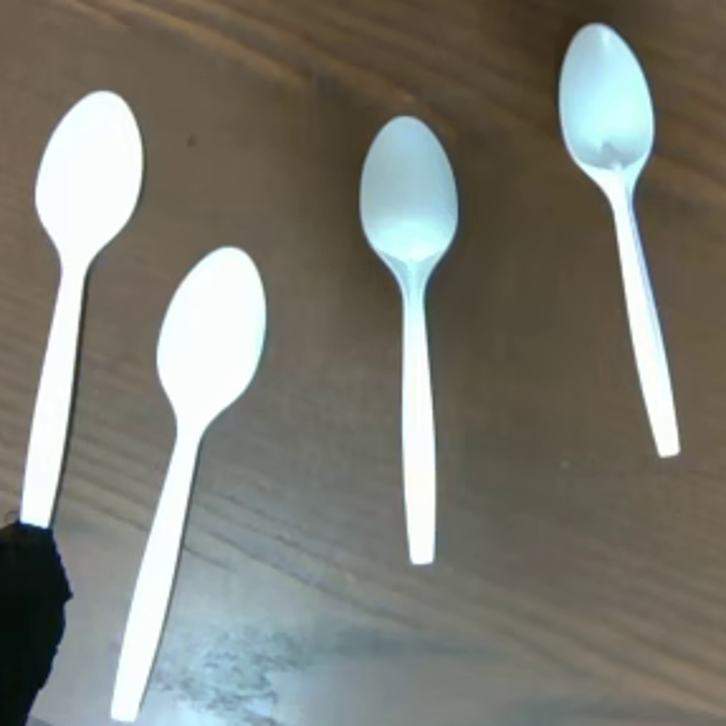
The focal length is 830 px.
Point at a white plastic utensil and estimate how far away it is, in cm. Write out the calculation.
Pixel: (603, 97)
Opposite edges: (592, 27), (663, 456)
Size in pixels = √((663 - 592)² + (456 - 27)²) = 435 px
True size ≈ 17.0 cm
Distance = focal length · true size / size in pixels = 830 · 17.0 / 435 = 32.4 cm
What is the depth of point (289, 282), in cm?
31.1
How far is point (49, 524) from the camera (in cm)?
29.1
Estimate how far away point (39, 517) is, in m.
0.290
